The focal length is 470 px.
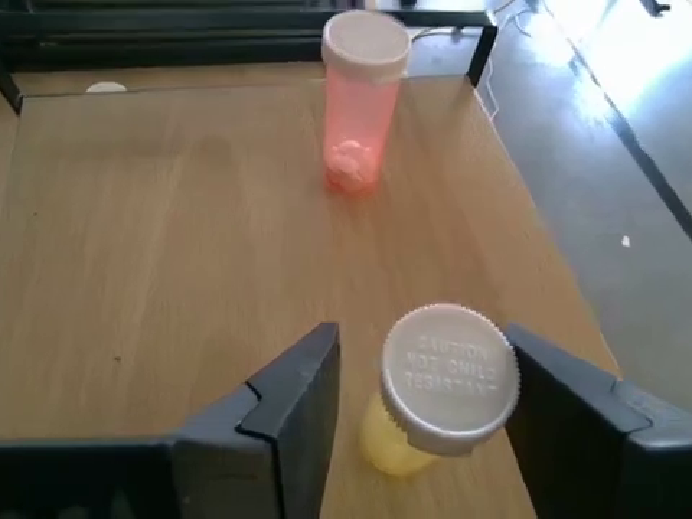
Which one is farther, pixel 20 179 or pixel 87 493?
pixel 20 179

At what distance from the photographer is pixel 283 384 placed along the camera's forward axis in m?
0.074

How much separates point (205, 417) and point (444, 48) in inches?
82.53

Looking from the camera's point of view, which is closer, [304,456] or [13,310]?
[304,456]

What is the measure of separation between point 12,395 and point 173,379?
42 millimetres

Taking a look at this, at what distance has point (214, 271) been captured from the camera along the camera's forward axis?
159mm

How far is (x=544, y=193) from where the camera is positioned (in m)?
1.533

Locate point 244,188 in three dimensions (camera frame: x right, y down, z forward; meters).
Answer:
(-0.038, -0.027, 0.180)

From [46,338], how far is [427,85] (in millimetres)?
185

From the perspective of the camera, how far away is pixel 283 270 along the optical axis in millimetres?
161

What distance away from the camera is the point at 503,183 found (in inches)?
7.54

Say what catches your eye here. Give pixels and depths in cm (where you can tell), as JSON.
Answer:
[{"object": "yellow bottle", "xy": [404, 431]}, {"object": "red-orange bottle", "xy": [362, 107], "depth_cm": 14.7}]

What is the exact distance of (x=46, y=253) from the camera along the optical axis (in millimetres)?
159

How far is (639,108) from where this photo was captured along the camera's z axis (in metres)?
1.822

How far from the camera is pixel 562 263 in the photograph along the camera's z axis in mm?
170

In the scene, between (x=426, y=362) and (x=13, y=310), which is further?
(x=13, y=310)

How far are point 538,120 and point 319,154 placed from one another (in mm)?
1771

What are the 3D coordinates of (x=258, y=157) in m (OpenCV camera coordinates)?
(-0.034, -0.041, 0.189)
